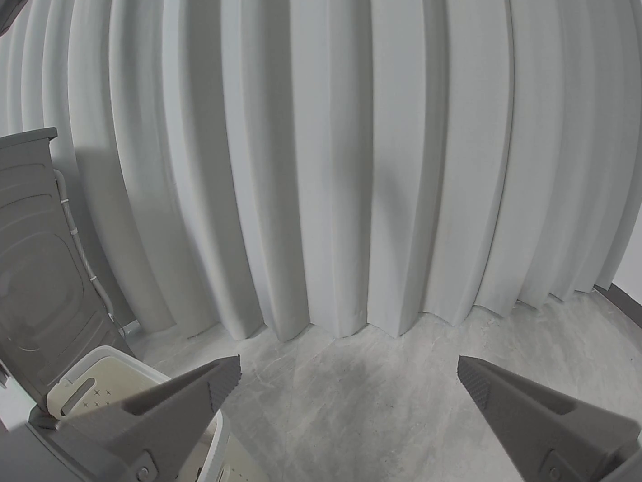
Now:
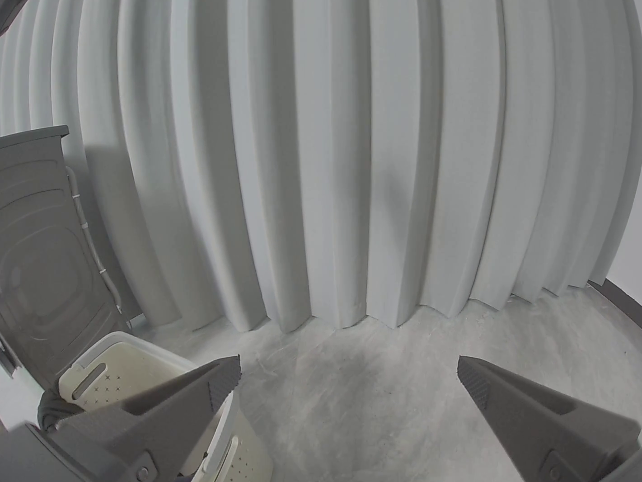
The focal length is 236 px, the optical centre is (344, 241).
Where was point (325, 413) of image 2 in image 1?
[324, 427]
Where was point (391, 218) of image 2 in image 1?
[393, 223]
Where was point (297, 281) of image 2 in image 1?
[294, 288]
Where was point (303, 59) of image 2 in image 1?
[300, 55]
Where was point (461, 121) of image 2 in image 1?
[468, 120]
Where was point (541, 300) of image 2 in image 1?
[547, 306]
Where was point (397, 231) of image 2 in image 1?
[400, 237]
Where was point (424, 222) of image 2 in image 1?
[428, 228]
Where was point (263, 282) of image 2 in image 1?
[259, 290]
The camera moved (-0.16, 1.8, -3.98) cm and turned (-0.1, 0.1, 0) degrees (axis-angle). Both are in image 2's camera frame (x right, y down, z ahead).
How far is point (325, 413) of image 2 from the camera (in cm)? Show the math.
Same point in image 1: (324, 427)
Lens distortion: too large to triangulate
Depth by eye ≈ 56.1 cm
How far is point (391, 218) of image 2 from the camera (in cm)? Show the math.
Same point in image 1: (393, 223)
Lens distortion: small
Corrected for the turn = (393, 223) rotated by (0.1, -0.1, 0) degrees = (393, 223)
Parallax in y = 223 - 218 = 5 px, too small to triangulate
Depth by eye ≈ 68.8 cm
